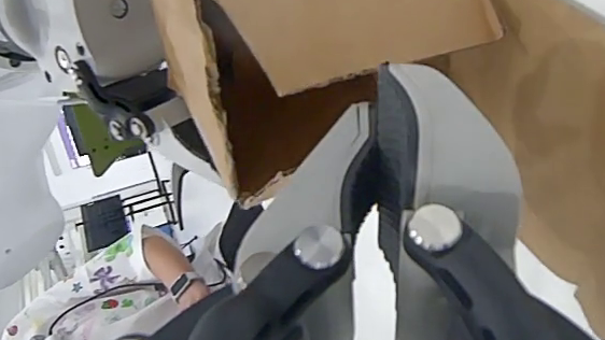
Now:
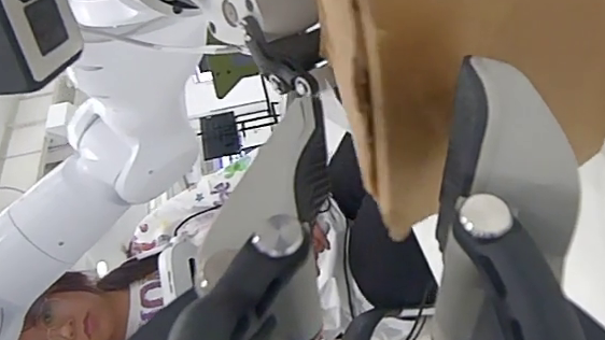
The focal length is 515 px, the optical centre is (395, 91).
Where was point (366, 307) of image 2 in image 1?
out of view
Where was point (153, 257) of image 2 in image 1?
out of view
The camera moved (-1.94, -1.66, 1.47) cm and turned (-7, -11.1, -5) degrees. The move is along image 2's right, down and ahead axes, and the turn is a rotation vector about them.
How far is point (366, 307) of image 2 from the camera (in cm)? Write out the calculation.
Same point in image 1: out of view, so can't triangulate
Estimated depth ≈ 92.2 cm
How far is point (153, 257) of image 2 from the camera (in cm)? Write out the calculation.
Same point in image 1: out of view, so can't triangulate
Estimated depth ≈ 98.9 cm
